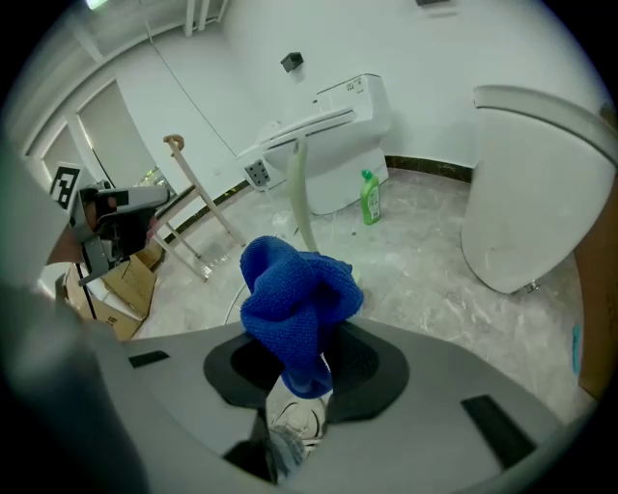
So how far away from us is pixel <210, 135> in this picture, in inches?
55.2
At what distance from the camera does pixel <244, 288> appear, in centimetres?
59.4
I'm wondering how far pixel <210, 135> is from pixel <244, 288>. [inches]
81.0
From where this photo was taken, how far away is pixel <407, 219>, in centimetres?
56.7
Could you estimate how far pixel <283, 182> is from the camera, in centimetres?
147.1
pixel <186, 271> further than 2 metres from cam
no
